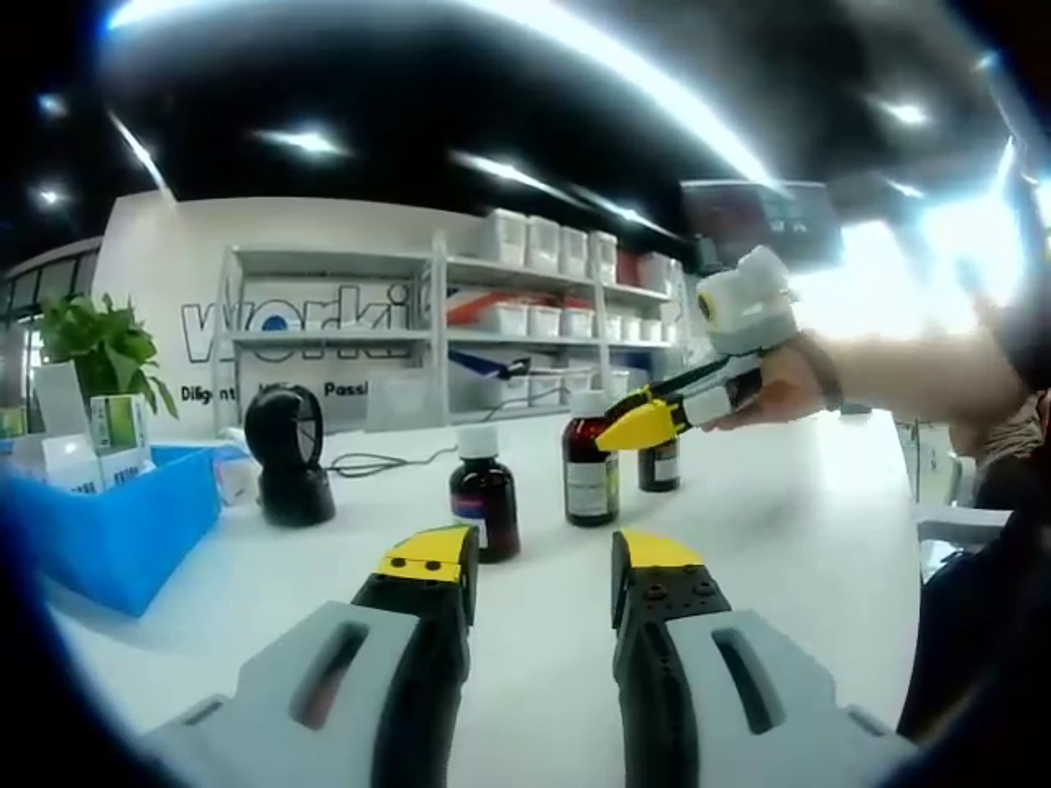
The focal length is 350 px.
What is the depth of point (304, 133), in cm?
147.4
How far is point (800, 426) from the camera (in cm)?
57.1
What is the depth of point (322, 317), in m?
2.17
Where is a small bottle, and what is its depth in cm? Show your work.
Position in the image: (480, 485)
Opposite edges: (452, 497), (514, 491)
Size in the image = √((514 - 452)² + (497 - 491)²) = 62 px
Real size ≈ 4.2 cm
Depth = focal length × real size / size in the image = 350 × 4.2 / 62 = 23.7 cm
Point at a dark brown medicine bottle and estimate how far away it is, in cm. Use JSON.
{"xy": [659, 463], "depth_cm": 33.9}
